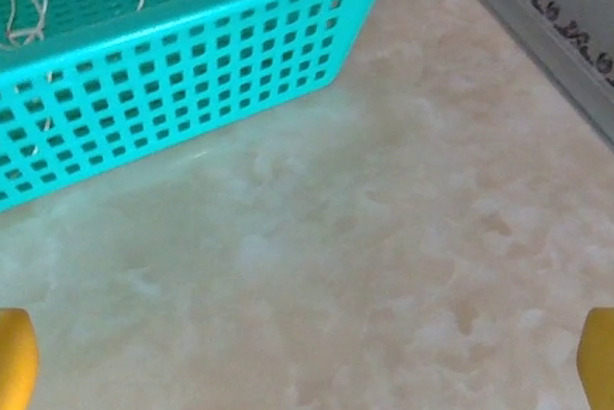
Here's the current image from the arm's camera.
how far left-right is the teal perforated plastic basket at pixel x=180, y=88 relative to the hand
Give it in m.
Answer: 0.052 left
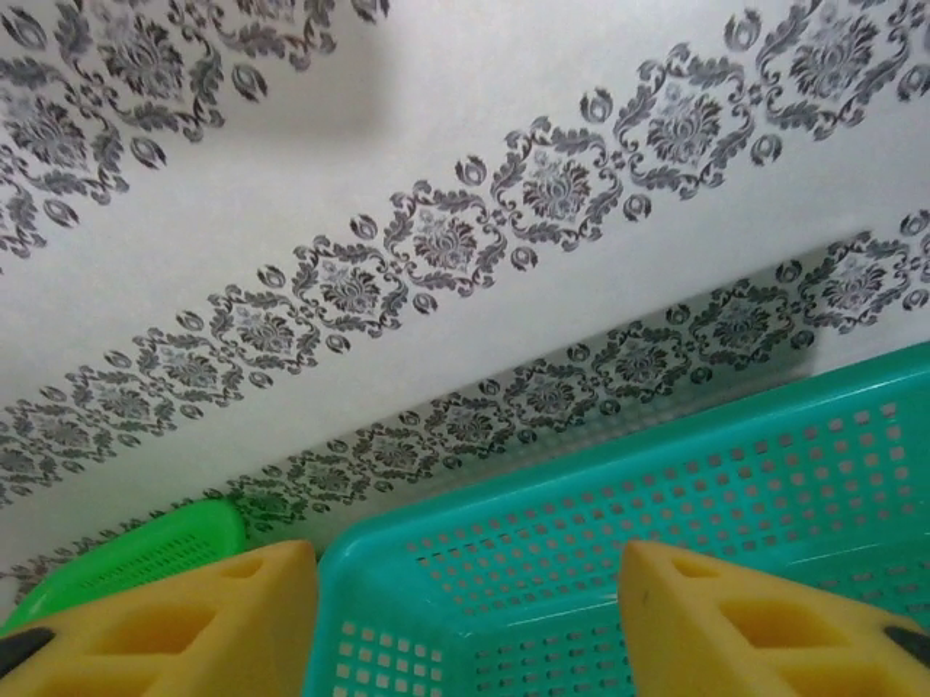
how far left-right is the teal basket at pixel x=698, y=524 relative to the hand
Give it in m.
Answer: 0.119 right
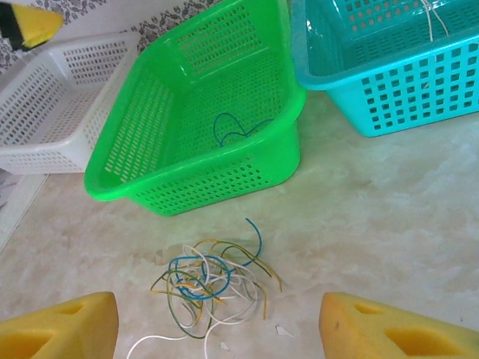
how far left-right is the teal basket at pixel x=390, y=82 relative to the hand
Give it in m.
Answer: 0.138 right
